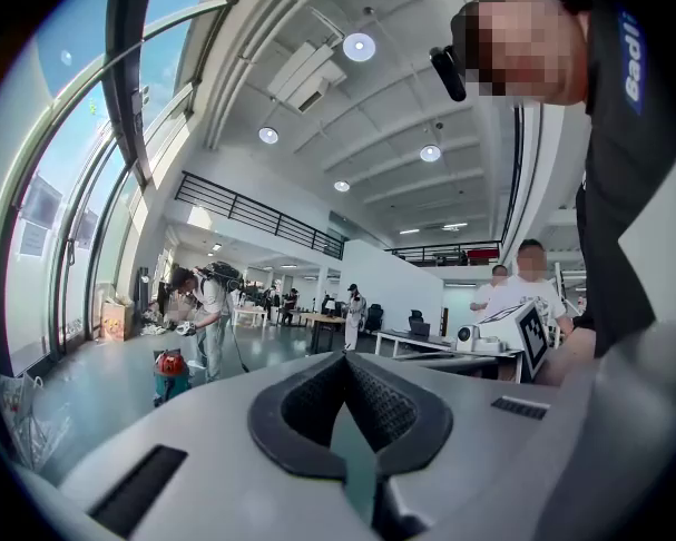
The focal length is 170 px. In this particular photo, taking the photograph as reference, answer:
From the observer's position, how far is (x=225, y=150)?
157.13 inches

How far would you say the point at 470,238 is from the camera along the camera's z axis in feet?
25.47

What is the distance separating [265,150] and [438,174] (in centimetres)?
637.0

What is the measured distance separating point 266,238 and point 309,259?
175.3cm

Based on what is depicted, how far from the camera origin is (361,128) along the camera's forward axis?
4362 mm

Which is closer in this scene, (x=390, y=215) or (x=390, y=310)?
(x=390, y=310)

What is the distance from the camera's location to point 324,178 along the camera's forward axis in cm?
662.5

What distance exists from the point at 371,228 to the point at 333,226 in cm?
219.8

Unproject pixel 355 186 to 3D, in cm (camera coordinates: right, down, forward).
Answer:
(79.2, -379.1, 709.5)

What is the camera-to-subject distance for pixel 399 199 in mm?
7253

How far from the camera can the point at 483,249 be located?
5.11 m

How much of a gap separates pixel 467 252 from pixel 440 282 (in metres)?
2.44

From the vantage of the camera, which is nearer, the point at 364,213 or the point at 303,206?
the point at 303,206

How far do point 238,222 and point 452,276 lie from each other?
24.219ft

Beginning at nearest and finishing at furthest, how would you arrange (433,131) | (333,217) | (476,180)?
(433,131) < (476,180) < (333,217)

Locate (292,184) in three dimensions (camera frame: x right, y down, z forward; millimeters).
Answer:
(-1692, -3192, 5734)

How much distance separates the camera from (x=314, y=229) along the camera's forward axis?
21.262ft

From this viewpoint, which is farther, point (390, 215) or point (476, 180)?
point (390, 215)

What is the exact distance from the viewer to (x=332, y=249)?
24.088ft

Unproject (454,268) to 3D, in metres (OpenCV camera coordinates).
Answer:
(4.325, -0.064, 5.490)

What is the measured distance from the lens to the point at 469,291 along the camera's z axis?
5634mm

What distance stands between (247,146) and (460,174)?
759.0 cm

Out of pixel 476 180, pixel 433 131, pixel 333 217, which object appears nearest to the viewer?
pixel 433 131
